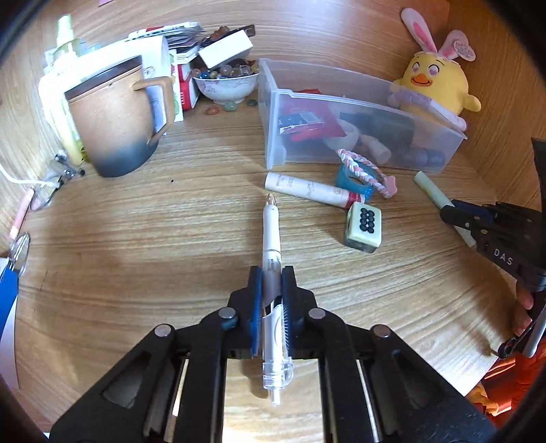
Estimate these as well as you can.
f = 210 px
* **depth at the point at (253,289):** 9.1 cm
* **lens-to-point at (413,149) distance:** 19.0 cm
* **distance the point at (183,164) to the point at (207,143):** 4.2 cm
* **closest to lens, the point at (387,174) or the point at (141,103):** The point at (141,103)
* **viewer distance to the point at (207,143):** 21.7 cm
* **the point at (380,280)/the point at (183,164) farther from lens:** The point at (183,164)
